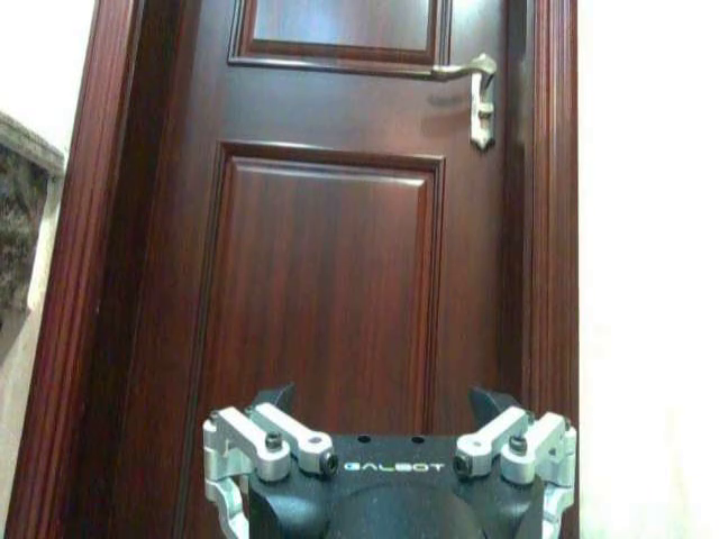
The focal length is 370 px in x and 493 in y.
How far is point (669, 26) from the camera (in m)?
0.625
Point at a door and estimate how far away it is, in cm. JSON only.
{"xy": [326, 280], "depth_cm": 69.4}
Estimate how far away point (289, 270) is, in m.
0.699
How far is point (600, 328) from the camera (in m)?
0.561
